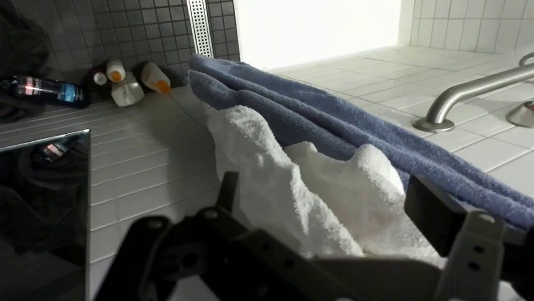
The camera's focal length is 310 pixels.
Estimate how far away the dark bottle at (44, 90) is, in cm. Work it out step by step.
Physical size ≈ 7.1 cm
Edge pixels: (43, 103), (46, 80)
Size in the image = √((46 - 43)² + (103 - 80)²) = 23 px
Distance from the camera = focal length · physical size / size in the image = 310 · 7.1 / 23 = 95.7 cm
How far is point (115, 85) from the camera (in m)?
0.94
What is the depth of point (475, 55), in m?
1.16
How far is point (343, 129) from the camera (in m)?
0.36
